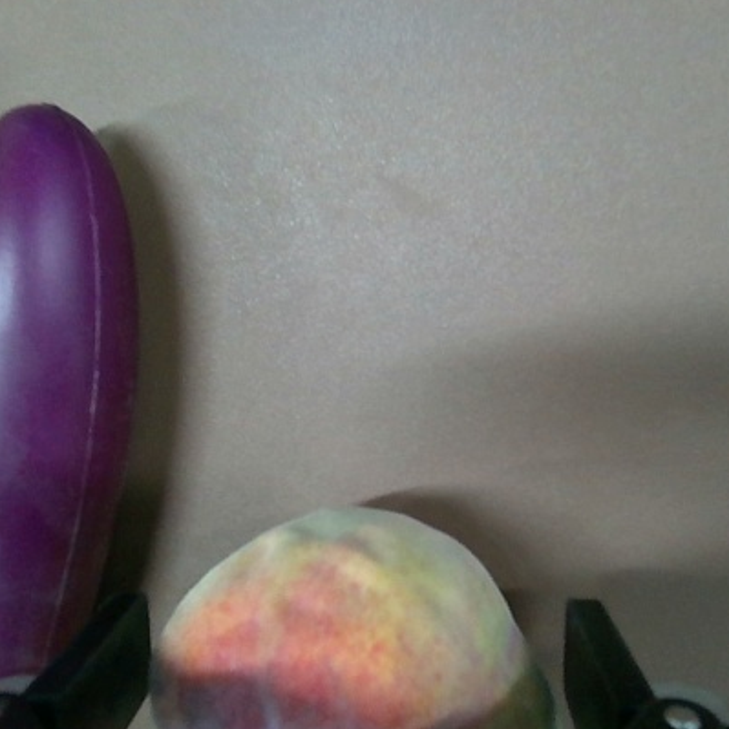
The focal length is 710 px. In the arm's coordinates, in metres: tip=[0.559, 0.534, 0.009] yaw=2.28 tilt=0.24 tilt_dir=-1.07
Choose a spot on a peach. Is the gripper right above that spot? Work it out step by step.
Peach: at (351, 638)
Going straight down, the gripper lands at: (363, 614)
Gap right in the picture ≈ 0.012 m
Gap up in the picture ≈ 0.016 m (measured parallel to the ground, though from here the point appears below the landing spot)
Picture right, in the arm's axes = (cos(yaw), sin(yaw)) = (cos(2.28), sin(2.28)) = (-0.651, 0.759)
Picture up, in the arm's axes = (-sin(yaw), cos(yaw)) = (-0.759, -0.651)
Move = gap right × picture right + gap up × picture up = 0.012 × (-0.651, 0.759) + 0.016 × (-0.759, -0.651) = (-0.020, -0.001) m
New position = tip + move = (0.559, 0.534) + (-0.020, -0.001) = (0.539, 0.533) m
Distance to move = √((-0.020)² + (-0.001)²) = 0.02002 m
Lined up (within 0.02 m)? 0.02002 ≥ 0.02, so no
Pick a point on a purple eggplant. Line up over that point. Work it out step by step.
Purple eggplant: at (42, 289)
Going straight down, the gripper lands at: (363, 614)
Gap right in the picture ≈ -0.062 m
Gap up in the picture ≈ 0.075 m
Picture right, in the arm's axes = (cos(yaw), sin(yaw)) = (cos(2.28), sin(2.28)) = (-0.651, 0.759)
Picture up, in the arm's axes = (-sin(yaw), cos(yaw)) = (-0.759, -0.651)
Move = gap right × picture right + gap up × picture up = -0.062 × (-0.651, 0.759) + 0.075 × (-0.759, -0.651) = (-0.017, -0.096) m
New position = tip + move = (0.559, 0.534) + (-0.017, -0.096) = (0.542, 0.438) m
Distance to move = √((-0.017)² + (-0.096)²) = 0.097 m
Lined up to begin with (within 0.02 m)? 0.097 ≥ 0.02, so no
